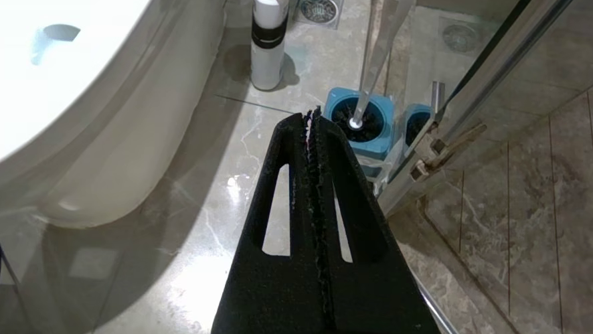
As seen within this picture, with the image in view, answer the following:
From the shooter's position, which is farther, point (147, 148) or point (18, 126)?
point (147, 148)

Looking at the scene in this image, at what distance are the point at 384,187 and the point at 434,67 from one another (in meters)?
0.352

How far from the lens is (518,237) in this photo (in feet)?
2.430

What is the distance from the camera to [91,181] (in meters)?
0.585

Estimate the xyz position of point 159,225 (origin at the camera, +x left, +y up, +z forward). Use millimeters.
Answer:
(234, -99, 713)

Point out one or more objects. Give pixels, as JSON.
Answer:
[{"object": "brush", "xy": [385, 35]}]

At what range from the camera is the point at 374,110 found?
0.644 metres

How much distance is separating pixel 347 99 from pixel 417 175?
0.189 metres

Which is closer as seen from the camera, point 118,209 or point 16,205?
point 16,205

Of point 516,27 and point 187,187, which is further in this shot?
point 187,187

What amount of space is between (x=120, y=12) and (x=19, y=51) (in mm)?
280

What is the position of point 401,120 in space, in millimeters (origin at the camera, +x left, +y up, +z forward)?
(-147, 67, 625)

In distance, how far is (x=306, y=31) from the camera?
91.4cm

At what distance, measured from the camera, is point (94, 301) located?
656 millimetres

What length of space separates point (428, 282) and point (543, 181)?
0.313 m

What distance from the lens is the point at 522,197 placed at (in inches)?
30.51

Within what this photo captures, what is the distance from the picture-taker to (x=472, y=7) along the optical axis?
927 millimetres

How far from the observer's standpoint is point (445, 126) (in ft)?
1.413
